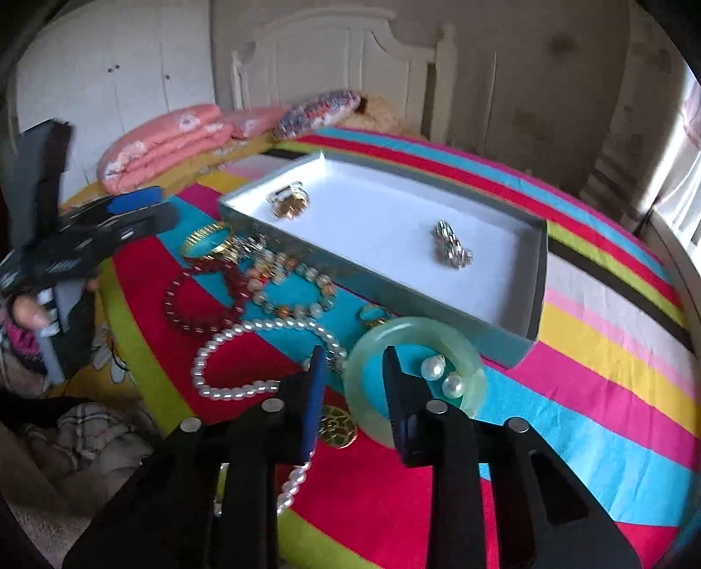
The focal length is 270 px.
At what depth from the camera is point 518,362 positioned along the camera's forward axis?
14.2 cm

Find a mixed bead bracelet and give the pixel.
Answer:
(288, 287)

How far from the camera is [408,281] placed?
0.649 feet

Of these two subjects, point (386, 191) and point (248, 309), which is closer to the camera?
point (248, 309)

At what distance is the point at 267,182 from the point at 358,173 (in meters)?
0.110

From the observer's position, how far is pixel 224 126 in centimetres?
105.4

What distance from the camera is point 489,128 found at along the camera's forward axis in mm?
829

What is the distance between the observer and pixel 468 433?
0.062m

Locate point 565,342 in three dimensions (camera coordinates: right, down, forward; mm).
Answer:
(161, 41, 158)

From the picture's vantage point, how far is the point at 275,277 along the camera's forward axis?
20.1 centimetres

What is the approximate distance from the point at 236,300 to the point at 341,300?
7.7cm

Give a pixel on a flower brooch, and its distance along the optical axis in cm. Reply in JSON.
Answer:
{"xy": [453, 250], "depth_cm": 20.9}

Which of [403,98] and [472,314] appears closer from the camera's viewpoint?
[472,314]

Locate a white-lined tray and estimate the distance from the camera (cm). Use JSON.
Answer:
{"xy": [386, 228], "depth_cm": 24.7}

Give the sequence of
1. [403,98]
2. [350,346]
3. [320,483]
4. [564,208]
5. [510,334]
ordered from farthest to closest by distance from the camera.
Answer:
[403,98]
[564,208]
[350,346]
[510,334]
[320,483]

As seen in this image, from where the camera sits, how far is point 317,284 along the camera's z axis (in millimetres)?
199

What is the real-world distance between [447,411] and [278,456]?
5.1cm

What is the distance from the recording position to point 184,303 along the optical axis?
0.185 m

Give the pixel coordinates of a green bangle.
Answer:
(475, 372)

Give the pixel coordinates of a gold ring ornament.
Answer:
(288,201)

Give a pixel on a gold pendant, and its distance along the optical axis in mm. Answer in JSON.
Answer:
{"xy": [337, 427], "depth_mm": 127}

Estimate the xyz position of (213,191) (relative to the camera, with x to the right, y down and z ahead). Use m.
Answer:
(-0.200, -0.139, 0.328)

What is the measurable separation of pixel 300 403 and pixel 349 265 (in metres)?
0.112
